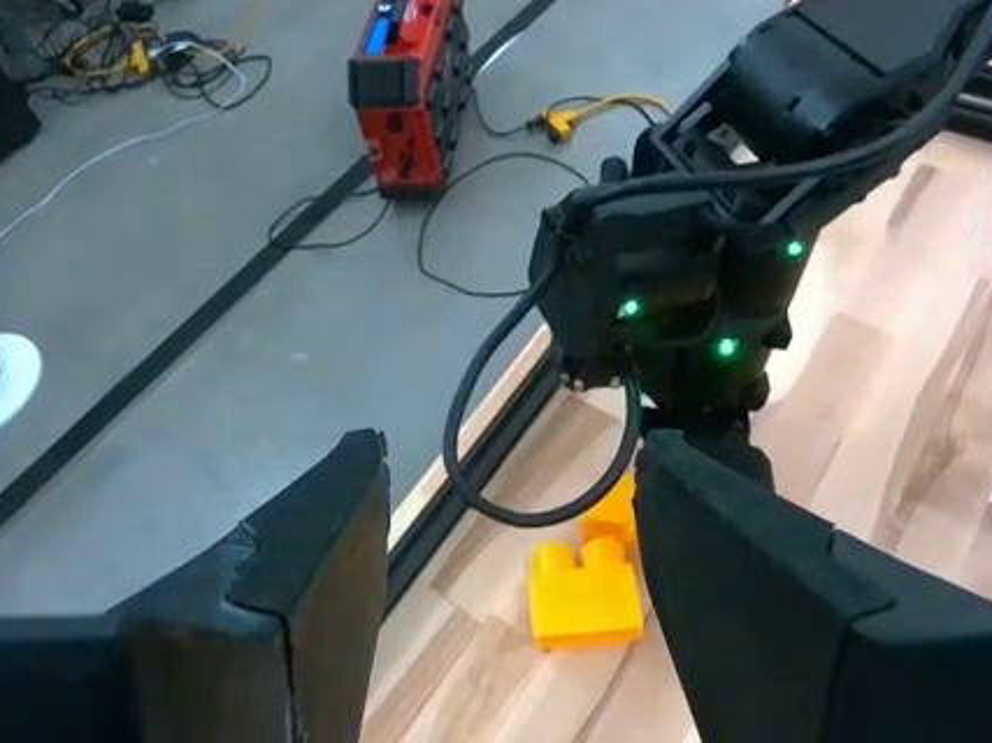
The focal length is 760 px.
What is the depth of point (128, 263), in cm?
197.1
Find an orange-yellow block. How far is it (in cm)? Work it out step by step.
Pixel: (581, 595)
Endpoints: (583, 547), (588, 647)
Apparent size = √((588 - 583)² + (647 - 547)²) = 100 px
True size ≈ 5.8 cm
Distance from the camera = focal length × true size / apparent size = 760 × 5.8 / 100 = 44.1 cm
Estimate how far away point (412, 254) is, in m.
1.82
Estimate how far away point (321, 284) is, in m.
1.81
